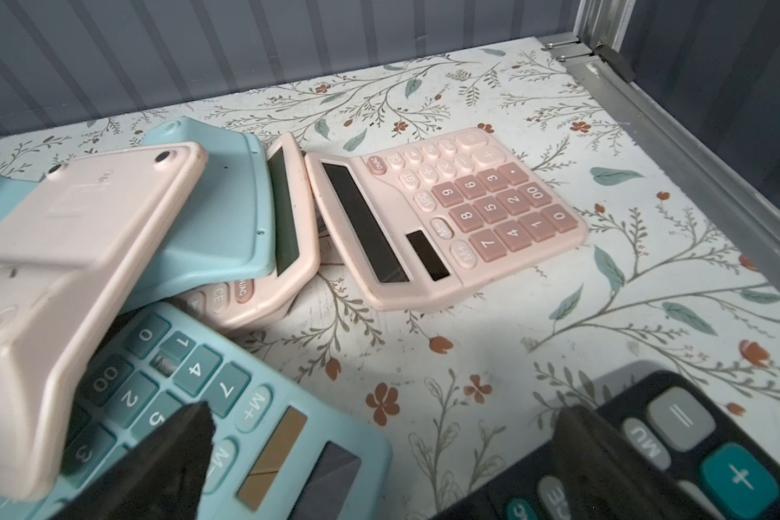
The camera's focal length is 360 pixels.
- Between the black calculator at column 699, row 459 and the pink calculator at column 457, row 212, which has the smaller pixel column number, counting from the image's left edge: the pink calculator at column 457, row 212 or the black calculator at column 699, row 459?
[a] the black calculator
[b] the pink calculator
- [b]
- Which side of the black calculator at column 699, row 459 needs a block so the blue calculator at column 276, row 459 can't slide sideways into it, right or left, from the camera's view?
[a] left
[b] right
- [a]
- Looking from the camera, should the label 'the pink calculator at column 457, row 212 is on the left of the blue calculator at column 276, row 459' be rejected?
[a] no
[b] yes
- [b]
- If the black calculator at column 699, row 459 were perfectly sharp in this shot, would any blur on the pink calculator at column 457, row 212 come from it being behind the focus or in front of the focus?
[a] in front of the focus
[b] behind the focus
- [b]
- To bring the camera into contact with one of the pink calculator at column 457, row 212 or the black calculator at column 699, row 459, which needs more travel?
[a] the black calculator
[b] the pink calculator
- [b]
